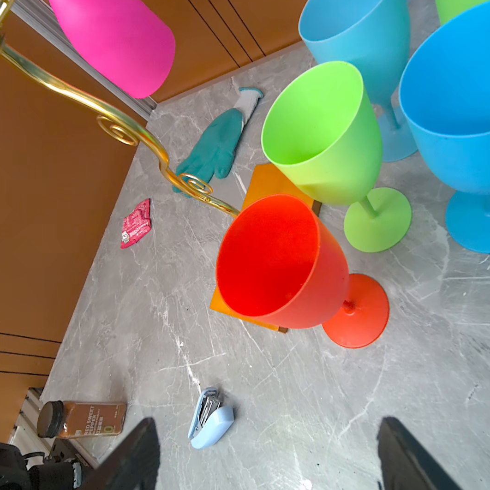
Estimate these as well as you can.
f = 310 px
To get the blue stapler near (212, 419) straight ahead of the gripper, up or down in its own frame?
Down

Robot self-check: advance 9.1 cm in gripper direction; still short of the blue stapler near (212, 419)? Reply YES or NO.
YES

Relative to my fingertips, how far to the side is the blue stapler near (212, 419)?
Left 61 mm

